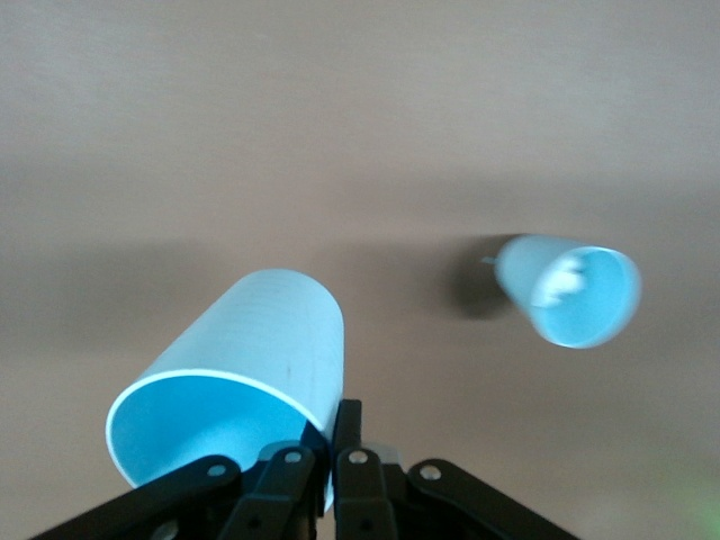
| the cup @ (243,371) camera distance | 12 centimeters |
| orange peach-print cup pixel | Not in this picture |
